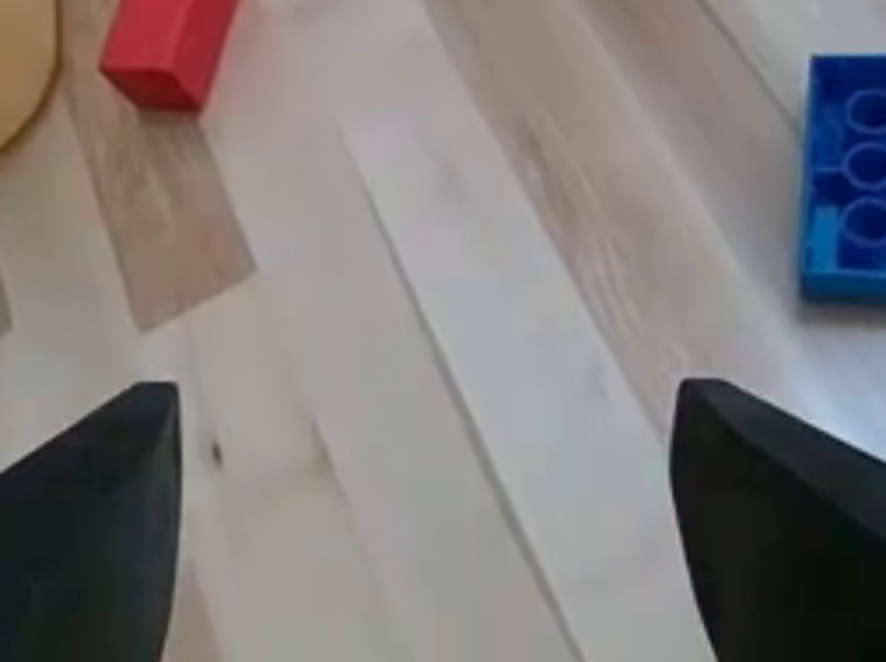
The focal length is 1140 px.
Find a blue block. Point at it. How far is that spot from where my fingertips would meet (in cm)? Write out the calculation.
Where the fingertips would meet: pixel (422, 435), depth ≈ 10.9 cm
Blue block: pixel (877, 92), depth ≈ 30.1 cm
Ahead = object depth - fingertip depth = 30.1 - 10.9 = 19.2 cm
Right of the fingertips ≈ 14.0 cm
Down from the fingertips ≈ -5.8 cm
Total distance = sqrt(ahead^2 + right^2 + down^2) = sqrt(19.2^2 + 14.0^2 + (-5.8)^2) = 24.5 cm
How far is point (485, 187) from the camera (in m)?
0.357
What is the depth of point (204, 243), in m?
0.386
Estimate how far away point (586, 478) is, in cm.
31.3
